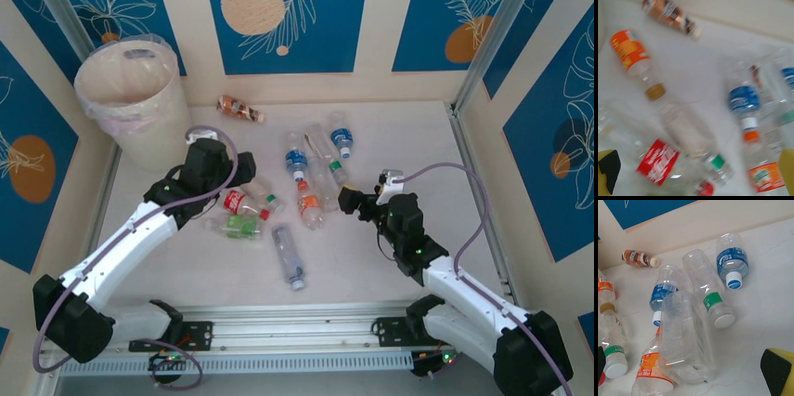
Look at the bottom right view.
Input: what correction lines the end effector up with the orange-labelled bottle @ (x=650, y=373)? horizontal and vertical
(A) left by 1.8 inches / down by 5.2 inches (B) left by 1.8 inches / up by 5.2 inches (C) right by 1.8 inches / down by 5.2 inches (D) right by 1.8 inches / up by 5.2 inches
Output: A
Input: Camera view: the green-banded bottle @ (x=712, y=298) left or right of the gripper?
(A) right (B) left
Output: A
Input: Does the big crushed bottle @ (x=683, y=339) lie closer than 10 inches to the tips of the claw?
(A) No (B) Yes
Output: B
